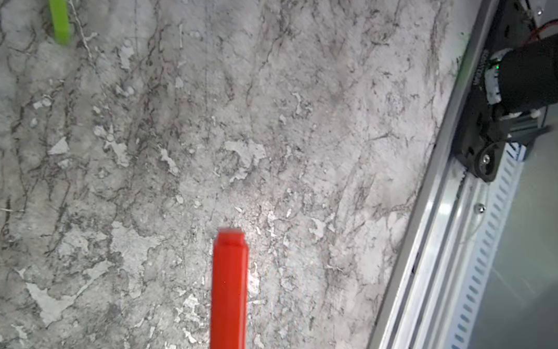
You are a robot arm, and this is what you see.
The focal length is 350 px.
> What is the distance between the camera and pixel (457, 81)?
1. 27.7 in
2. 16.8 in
2
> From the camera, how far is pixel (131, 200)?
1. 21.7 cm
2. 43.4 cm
1
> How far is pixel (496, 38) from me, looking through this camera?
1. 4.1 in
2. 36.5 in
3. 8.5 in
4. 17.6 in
4
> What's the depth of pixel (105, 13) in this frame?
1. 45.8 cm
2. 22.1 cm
2
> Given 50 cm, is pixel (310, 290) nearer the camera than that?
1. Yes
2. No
1
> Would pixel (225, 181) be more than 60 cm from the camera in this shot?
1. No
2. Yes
1
